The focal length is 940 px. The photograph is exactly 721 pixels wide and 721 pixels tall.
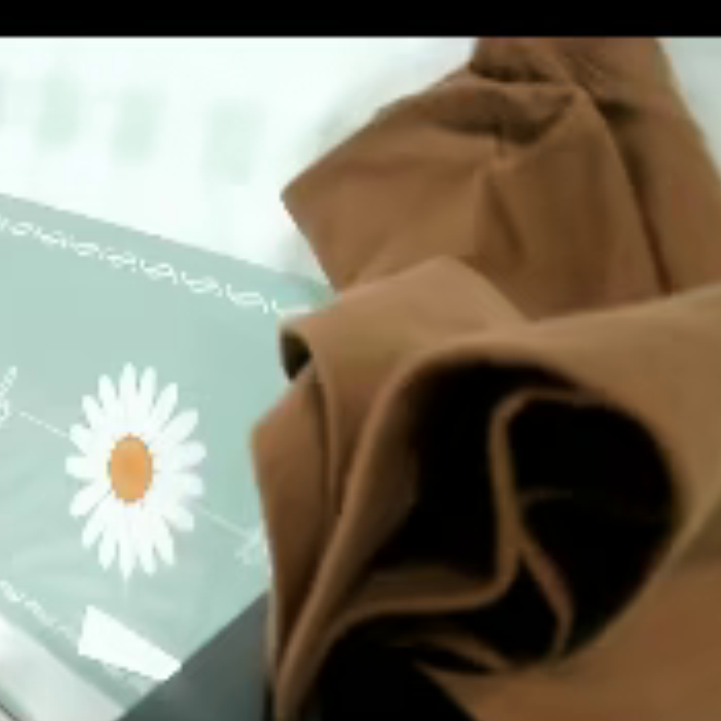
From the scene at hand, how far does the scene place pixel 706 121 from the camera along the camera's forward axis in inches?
15.11

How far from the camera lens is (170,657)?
524 mm

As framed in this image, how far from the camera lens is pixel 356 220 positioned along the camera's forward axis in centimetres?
45.7

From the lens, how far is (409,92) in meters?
0.458

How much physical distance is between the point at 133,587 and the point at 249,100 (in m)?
0.285

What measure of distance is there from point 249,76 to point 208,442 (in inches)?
7.86

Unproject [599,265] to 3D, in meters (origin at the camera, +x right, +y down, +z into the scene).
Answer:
(0.096, -0.038, 0.398)

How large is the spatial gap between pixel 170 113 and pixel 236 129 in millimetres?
56

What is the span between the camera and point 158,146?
55.7 centimetres

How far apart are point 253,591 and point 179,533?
6.3 centimetres

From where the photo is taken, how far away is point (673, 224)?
383 millimetres

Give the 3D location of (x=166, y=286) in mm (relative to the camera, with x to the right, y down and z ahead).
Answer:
(-112, -43, 546)

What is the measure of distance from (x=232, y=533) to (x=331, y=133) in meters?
0.215

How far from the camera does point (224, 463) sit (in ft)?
1.673

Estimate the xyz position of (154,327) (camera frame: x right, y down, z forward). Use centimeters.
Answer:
(-12.1, -2.0, 55.0)

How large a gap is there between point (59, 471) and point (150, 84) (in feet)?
0.806

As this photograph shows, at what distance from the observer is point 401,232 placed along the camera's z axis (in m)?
0.441

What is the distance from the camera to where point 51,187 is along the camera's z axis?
616 mm
